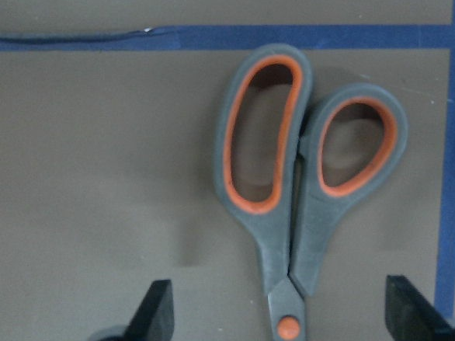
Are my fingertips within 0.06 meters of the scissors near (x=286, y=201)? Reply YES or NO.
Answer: YES.
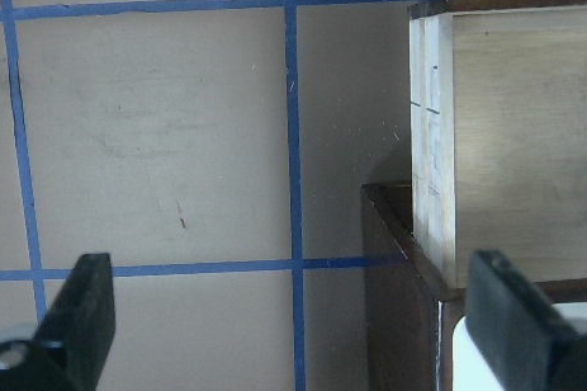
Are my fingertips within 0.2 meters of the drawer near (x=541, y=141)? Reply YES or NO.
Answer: NO.
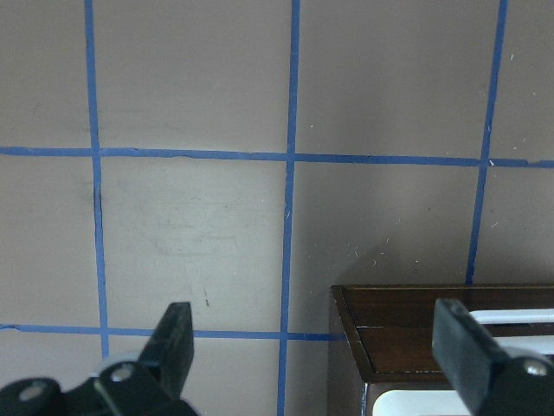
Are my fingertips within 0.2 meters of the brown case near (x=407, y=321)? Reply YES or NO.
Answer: NO.
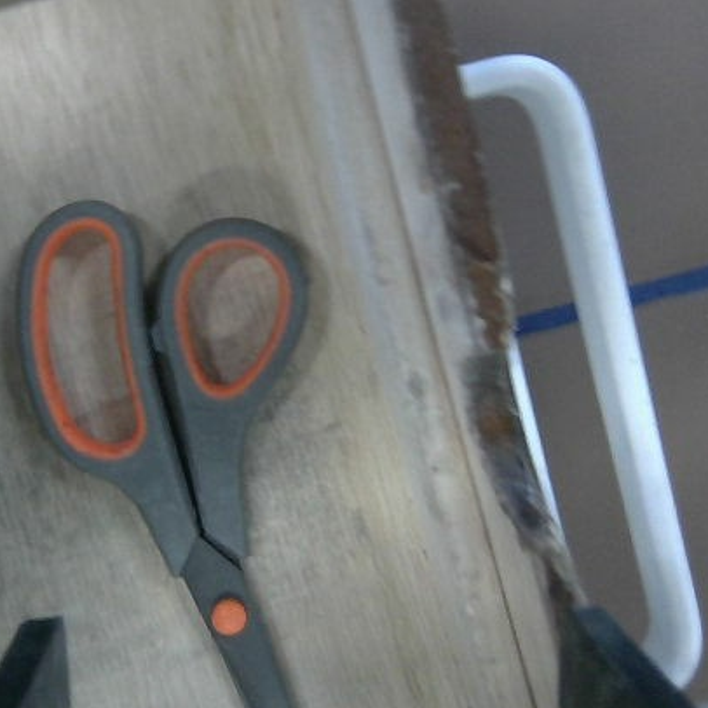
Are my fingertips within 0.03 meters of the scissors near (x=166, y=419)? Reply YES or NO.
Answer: NO.
